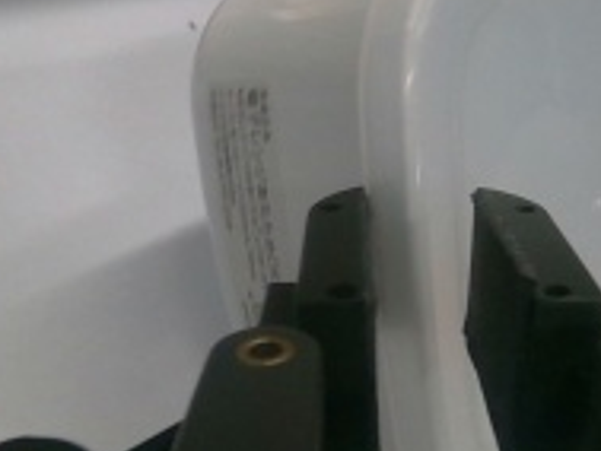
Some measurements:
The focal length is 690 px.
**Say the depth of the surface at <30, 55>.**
That's 7.8 in.

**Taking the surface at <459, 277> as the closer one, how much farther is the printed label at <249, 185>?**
Estimated 1.8 in.

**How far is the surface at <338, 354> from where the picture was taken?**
Roughly 3.2 in from the viewpoint.

